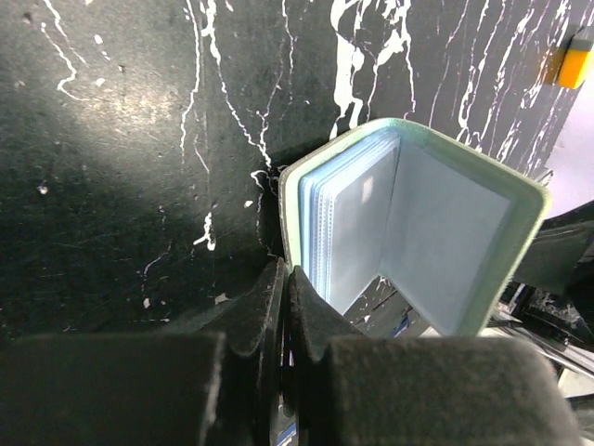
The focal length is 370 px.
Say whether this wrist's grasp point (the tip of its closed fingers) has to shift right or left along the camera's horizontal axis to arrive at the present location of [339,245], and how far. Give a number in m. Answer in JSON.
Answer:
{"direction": "right", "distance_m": 0.024}

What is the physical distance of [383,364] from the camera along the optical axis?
3.2cm

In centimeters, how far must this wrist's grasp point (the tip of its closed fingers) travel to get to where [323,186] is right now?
3.9

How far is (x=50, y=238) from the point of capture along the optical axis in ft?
0.306

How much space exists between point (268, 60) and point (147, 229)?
0.217 feet

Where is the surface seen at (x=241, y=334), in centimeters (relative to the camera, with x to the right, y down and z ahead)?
(-1.0, 2.3, 7.8)

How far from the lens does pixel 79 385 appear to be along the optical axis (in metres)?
0.031

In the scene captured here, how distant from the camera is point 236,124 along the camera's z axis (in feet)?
0.390

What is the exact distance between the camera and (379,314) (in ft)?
1.012

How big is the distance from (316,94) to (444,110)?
0.396 ft

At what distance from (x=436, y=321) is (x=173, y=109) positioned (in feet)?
0.531

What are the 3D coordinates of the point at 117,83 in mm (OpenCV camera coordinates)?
(-42, -35, 89)

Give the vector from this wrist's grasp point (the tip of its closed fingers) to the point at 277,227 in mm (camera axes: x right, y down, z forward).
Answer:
(-4, -18, 8)

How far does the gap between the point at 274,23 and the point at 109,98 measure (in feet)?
0.183

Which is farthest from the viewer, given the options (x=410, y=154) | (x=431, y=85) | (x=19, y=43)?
(x=431, y=85)

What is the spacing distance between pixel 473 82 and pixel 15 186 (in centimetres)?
25.4

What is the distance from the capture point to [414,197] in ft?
0.571

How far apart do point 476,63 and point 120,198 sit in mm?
228

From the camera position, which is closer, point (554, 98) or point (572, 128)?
point (554, 98)

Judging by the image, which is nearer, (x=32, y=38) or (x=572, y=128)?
(x=32, y=38)

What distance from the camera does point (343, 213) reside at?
15.2 cm

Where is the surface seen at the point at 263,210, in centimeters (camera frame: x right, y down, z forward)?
(-1.1, -0.6, 14.6)

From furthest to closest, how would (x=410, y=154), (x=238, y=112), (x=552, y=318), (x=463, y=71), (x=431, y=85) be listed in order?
1. (x=552, y=318)
2. (x=463, y=71)
3. (x=431, y=85)
4. (x=410, y=154)
5. (x=238, y=112)

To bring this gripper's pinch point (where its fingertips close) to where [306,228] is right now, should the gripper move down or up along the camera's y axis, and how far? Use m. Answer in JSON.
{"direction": "up", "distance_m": 0.018}

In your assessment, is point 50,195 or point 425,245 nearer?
point 50,195

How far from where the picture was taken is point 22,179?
8.3 centimetres

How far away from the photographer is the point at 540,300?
0.366 m
